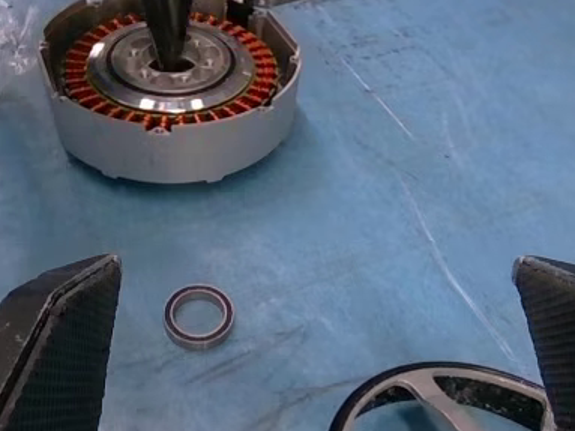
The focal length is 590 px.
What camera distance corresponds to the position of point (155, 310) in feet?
0.571

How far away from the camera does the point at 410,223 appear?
0.212m

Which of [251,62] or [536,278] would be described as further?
[251,62]

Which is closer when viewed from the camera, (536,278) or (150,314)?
(536,278)

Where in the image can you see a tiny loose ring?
(200, 317)

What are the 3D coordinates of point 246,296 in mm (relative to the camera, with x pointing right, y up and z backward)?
(-12, -25, -181)

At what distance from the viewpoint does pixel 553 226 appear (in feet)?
0.724

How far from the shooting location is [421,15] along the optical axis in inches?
12.59

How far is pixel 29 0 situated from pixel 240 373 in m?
0.223

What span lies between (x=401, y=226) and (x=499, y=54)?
14.0 cm

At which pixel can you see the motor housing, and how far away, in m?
(171, 99), 0.197 m

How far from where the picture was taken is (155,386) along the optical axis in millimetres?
158

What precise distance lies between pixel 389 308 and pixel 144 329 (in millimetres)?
75

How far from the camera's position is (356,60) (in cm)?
28.1

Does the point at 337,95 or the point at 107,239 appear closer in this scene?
the point at 107,239

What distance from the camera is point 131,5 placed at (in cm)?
23.3

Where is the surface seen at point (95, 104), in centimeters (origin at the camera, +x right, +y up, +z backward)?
(-6.4, 3.7, -19.3)

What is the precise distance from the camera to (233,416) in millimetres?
155

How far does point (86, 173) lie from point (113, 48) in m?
0.046
